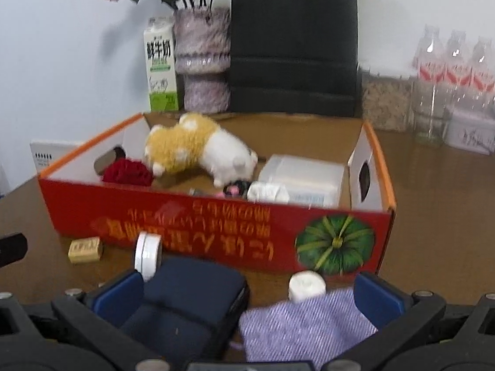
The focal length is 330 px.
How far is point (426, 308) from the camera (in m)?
0.077
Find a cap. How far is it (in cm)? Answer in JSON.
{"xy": [148, 252], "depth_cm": 23.9}
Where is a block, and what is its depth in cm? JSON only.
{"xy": [86, 250], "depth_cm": 28.0}
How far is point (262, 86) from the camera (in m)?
0.637
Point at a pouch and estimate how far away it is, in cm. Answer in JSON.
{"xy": [188, 300], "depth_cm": 19.6}
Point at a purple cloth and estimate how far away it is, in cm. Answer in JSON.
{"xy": [306, 326], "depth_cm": 20.8}
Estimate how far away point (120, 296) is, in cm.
10.6
